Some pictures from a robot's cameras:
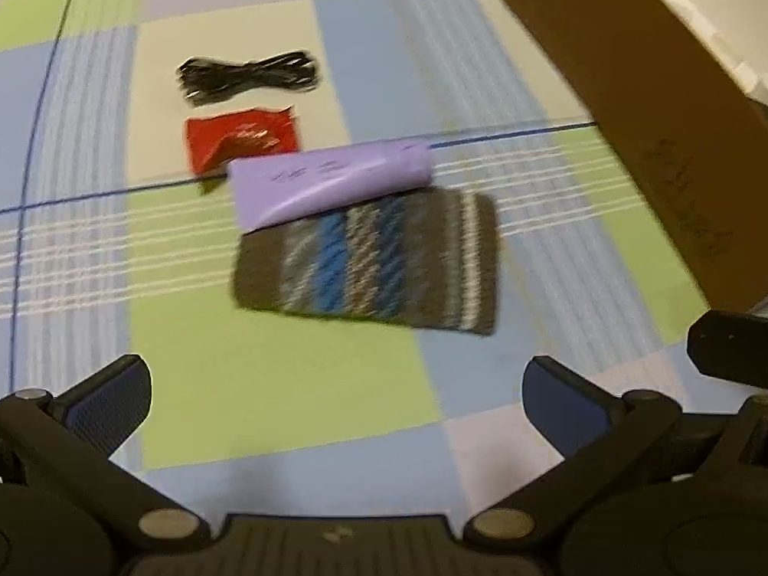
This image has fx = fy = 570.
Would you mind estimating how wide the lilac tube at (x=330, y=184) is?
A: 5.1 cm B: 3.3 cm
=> B
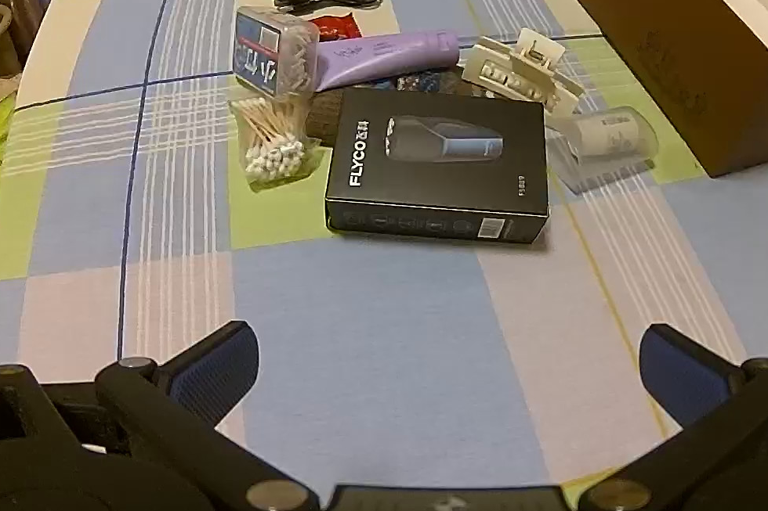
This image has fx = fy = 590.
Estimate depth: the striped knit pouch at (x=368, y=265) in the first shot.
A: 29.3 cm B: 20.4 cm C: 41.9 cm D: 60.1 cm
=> A
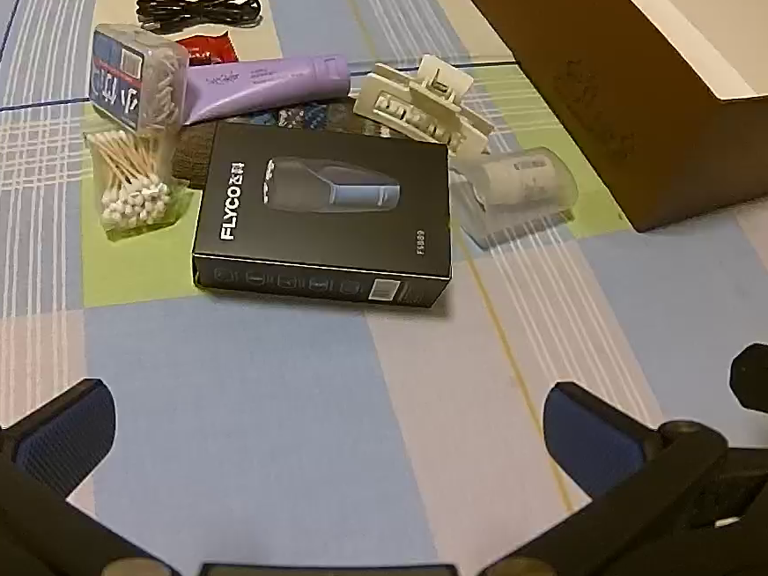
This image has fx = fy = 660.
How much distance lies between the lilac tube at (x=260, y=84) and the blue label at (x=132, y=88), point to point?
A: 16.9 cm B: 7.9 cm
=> B
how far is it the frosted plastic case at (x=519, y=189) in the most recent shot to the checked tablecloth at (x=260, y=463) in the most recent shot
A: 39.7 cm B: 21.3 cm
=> B
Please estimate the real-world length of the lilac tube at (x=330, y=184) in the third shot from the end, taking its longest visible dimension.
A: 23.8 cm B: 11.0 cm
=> B
